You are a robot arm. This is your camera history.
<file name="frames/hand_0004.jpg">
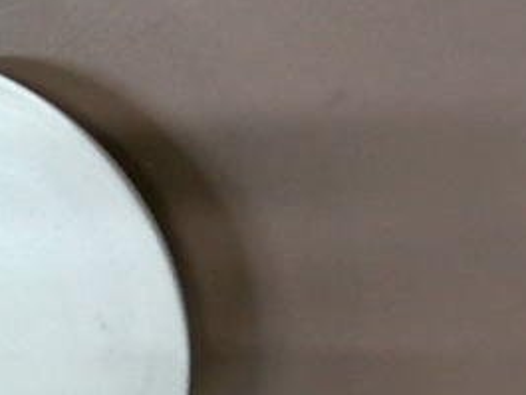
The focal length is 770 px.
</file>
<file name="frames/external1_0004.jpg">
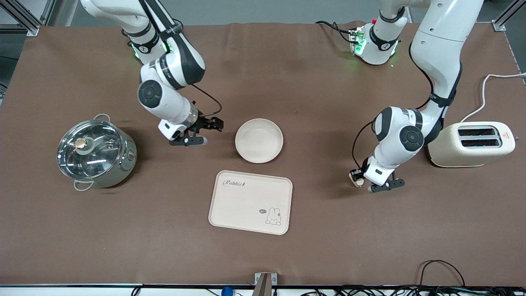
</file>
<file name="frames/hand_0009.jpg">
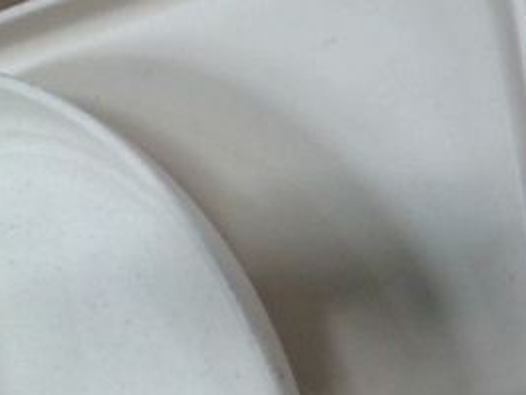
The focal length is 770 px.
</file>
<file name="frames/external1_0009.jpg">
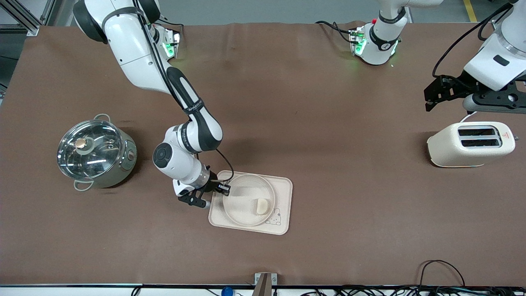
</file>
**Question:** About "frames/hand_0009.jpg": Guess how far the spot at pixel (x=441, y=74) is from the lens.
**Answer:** roughly 16.1 centimeters

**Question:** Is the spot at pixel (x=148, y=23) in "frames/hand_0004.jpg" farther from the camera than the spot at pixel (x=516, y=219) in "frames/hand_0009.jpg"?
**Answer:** yep

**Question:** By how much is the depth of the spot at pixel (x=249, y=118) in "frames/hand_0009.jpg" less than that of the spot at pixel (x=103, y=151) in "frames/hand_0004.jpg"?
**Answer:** 8.0 centimeters

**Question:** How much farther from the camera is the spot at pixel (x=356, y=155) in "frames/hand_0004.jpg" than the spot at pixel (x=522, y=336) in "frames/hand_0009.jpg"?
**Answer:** 9.9 centimeters

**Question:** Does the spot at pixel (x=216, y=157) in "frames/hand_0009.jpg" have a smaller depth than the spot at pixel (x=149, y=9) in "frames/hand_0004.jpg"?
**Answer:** yep

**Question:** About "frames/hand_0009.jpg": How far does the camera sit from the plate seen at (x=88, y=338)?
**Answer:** roughly 19.3 centimeters

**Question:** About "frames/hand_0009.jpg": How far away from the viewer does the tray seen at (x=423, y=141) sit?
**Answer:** roughly 16.4 centimeters

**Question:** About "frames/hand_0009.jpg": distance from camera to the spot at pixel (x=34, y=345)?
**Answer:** roughly 20.3 centimeters

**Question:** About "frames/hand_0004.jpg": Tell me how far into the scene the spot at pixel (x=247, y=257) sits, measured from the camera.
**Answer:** roughly 27.4 centimeters

